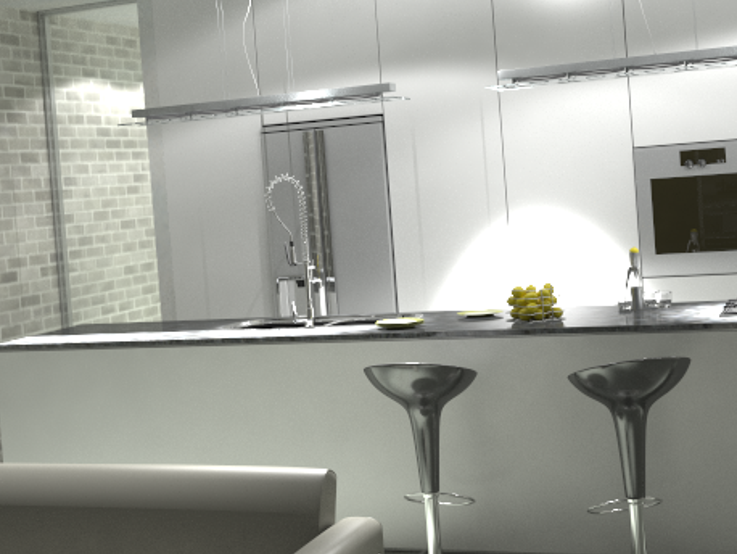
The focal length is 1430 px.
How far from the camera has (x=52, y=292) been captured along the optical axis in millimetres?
9664

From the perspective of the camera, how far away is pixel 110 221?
378 inches

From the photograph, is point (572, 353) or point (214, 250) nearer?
point (572, 353)

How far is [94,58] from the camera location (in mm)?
9520

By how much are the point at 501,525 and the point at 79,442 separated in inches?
81.9

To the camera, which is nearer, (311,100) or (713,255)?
(311,100)

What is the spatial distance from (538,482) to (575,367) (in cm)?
52

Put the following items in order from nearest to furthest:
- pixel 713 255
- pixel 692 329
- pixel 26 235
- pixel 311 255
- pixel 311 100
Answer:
pixel 692 329 < pixel 311 100 < pixel 713 255 < pixel 311 255 < pixel 26 235

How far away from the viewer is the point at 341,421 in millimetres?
6467

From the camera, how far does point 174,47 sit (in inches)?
340

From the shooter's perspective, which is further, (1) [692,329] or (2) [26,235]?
(2) [26,235]

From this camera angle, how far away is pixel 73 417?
22.6 ft

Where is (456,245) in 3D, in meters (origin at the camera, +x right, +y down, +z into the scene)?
(0.49, -0.18, 8.19)

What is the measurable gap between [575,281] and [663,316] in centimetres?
173

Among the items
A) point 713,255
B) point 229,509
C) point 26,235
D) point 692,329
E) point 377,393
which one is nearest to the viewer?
point 229,509

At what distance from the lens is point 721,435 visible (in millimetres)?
5972

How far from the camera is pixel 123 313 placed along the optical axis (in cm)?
962

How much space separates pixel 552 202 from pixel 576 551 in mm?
2405

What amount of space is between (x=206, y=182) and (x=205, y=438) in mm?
2374

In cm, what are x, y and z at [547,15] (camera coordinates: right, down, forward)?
(97, -143, 793)

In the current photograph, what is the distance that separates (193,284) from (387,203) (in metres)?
1.34

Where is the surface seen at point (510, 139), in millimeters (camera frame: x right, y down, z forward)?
(783, -767, 8051)

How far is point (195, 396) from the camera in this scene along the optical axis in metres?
6.68
